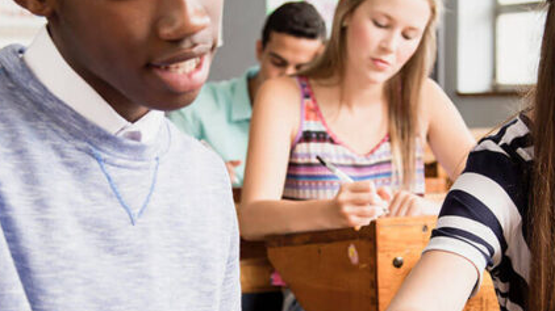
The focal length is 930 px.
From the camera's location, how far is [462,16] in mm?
7188

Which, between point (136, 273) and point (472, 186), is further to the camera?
point (472, 186)

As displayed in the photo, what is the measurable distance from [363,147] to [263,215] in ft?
1.61

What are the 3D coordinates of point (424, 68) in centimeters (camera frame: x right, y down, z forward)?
(44, -26, 277)

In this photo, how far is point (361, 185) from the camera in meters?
2.09

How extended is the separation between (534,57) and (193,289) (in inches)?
36.1

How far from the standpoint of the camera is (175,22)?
0.74 meters

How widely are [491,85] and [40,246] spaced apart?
6.77m

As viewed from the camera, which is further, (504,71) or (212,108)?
(504,71)

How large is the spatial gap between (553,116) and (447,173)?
5.24ft

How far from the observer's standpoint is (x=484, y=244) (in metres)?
1.30

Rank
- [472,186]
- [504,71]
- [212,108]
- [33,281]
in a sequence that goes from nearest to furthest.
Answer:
1. [33,281]
2. [472,186]
3. [212,108]
4. [504,71]

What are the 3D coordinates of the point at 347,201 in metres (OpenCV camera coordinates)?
(0.16, 0.10, 2.06)

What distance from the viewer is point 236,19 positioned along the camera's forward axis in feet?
22.0

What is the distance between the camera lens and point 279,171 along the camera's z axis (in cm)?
254

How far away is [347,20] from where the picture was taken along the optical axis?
268cm

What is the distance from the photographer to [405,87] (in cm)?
279

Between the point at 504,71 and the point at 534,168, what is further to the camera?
the point at 504,71

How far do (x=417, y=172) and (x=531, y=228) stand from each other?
139 centimetres

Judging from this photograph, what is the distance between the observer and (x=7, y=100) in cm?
79

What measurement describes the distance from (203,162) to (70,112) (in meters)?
0.19

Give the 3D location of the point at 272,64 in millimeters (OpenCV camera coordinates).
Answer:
(-19, -372, 3823)

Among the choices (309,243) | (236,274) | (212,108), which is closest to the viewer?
(236,274)
